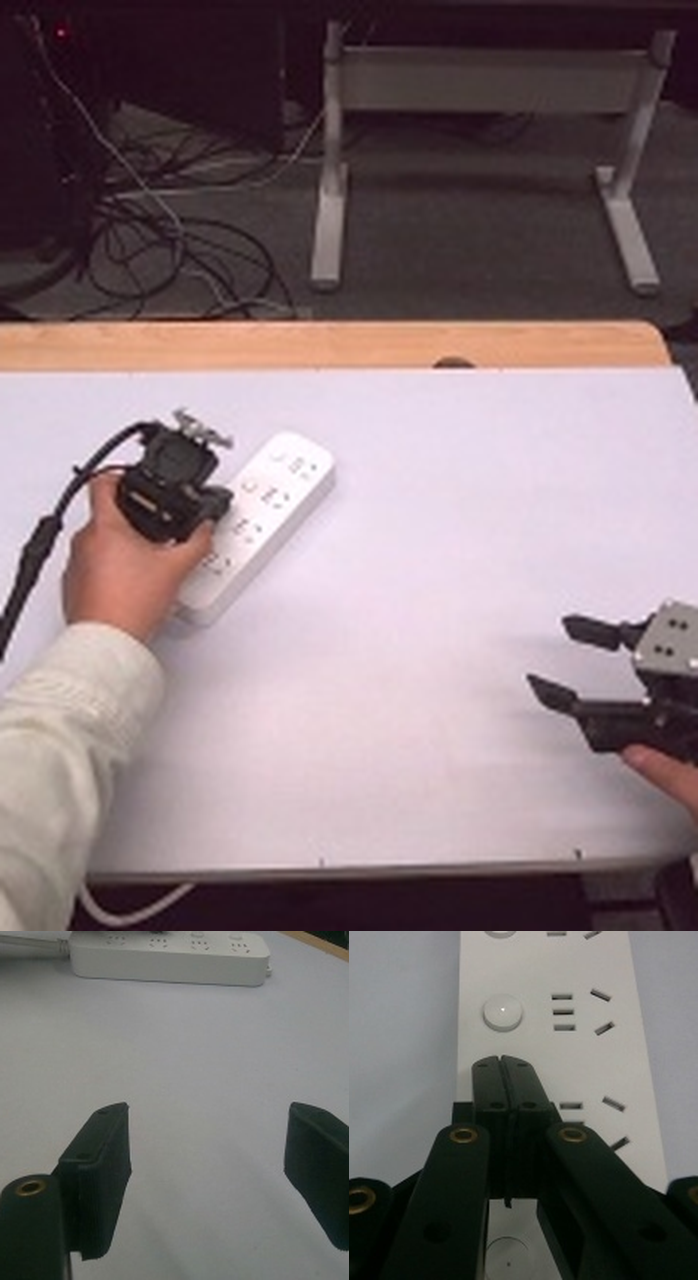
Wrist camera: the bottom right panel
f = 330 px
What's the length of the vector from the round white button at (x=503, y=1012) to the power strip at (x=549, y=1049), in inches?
0.9

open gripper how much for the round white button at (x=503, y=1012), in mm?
14

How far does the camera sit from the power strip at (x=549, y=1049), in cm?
11.7

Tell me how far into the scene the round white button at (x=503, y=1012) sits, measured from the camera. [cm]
12.1

